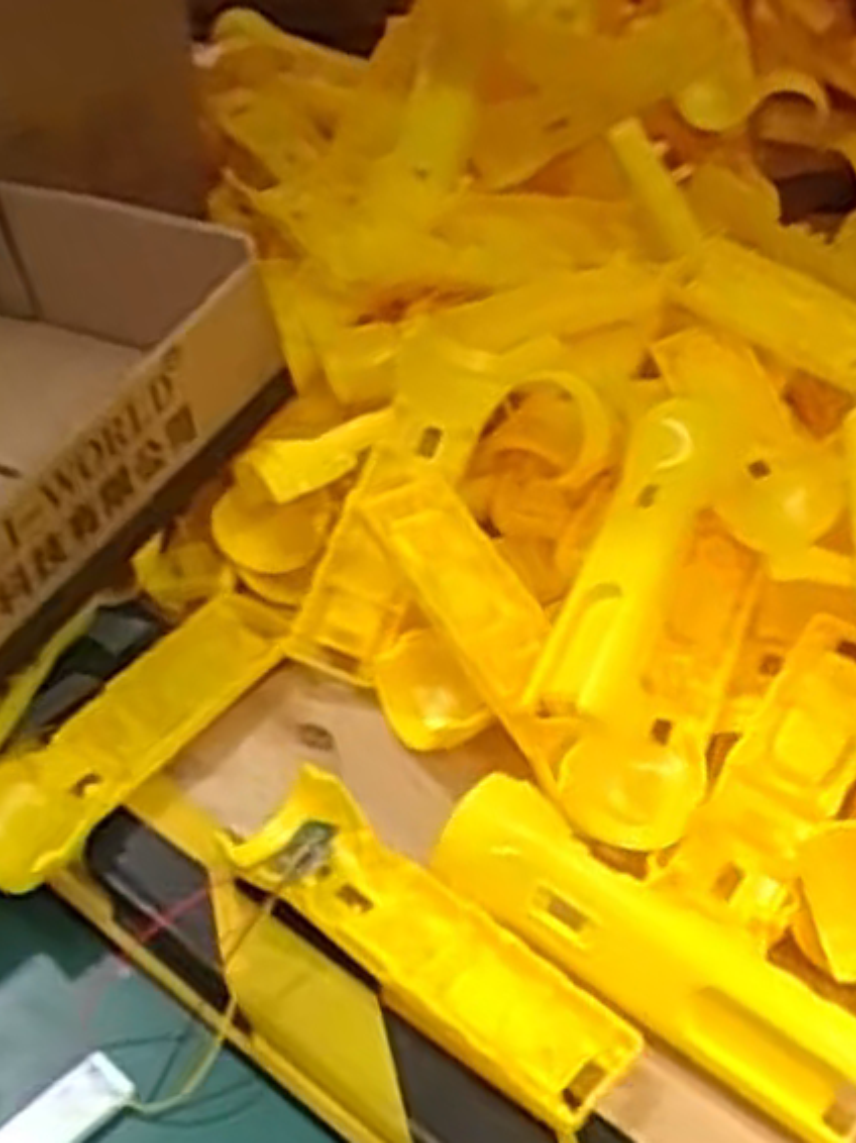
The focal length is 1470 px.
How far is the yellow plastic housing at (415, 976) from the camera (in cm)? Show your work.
Opposite edges: (271, 815), (605, 1097)
Real size ≈ 15.4 cm
Size in the image = sqrt((605 - 271)^2 + (1097 - 815)^2) = 437 px
Depth = focal length * real size / size in the image = 1470 * 15.4 / 437 = 51.8 cm
